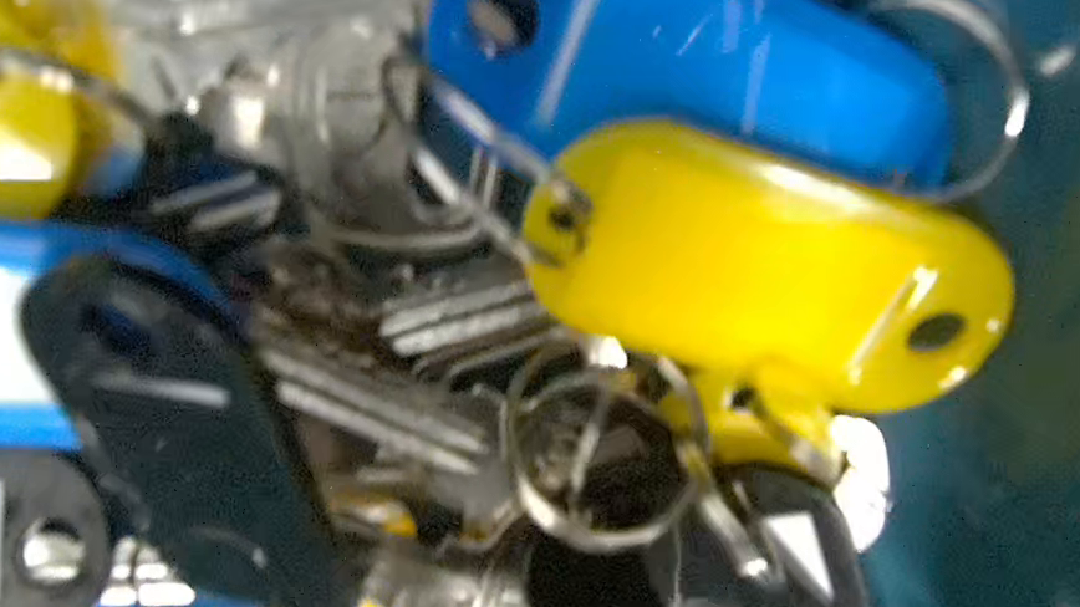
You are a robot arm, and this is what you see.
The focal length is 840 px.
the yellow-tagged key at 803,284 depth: 0.07 m
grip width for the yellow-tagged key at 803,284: 0.02 m
